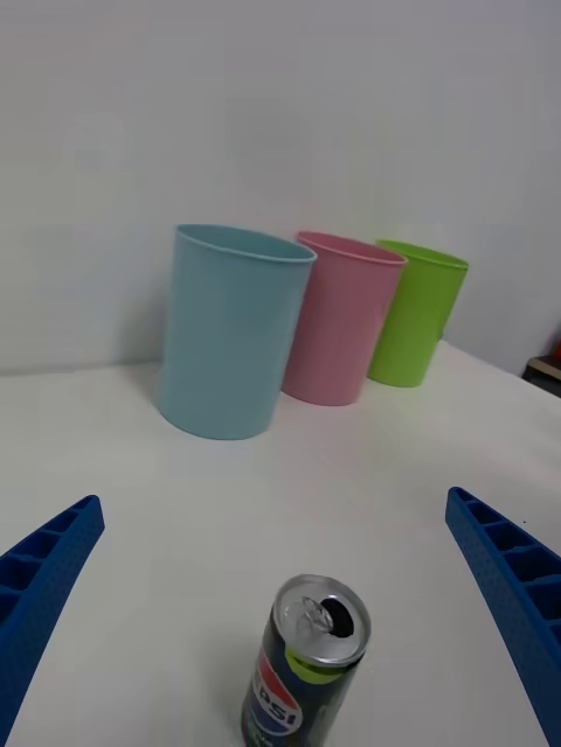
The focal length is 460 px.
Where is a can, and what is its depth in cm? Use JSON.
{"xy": [306, 667], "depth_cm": 22.0}
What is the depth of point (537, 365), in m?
1.498
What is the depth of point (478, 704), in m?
0.313
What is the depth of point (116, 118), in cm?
52.1
